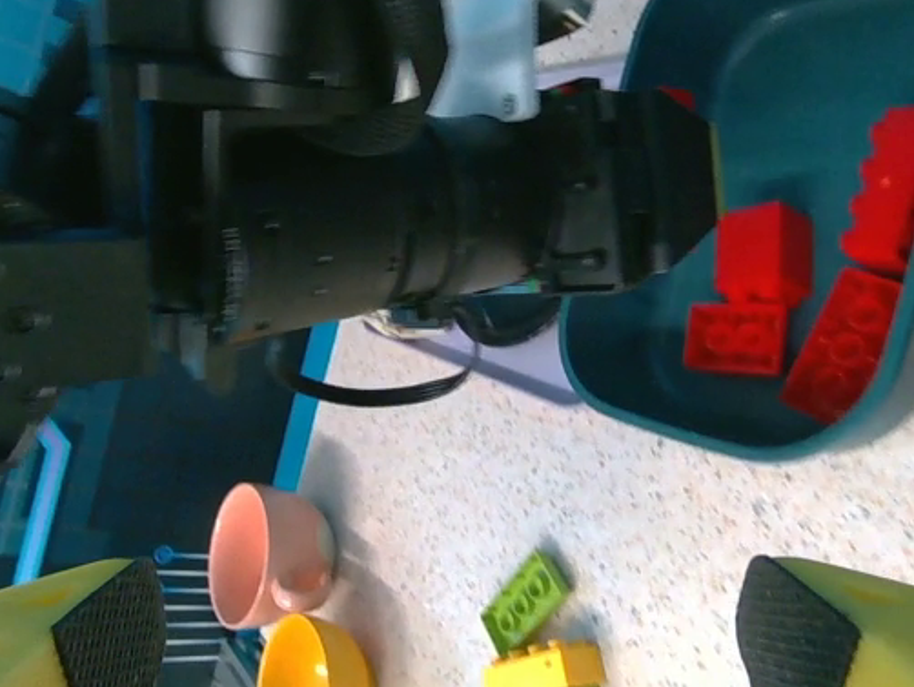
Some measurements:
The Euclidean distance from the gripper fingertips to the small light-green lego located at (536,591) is 352 mm.
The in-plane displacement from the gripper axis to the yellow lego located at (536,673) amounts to 49 mm right and 259 mm down.
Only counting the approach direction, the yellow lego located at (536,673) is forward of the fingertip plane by 190 mm.
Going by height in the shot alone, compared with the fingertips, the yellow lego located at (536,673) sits lower.
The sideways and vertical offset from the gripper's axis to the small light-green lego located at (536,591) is 54 mm right and 251 mm down.
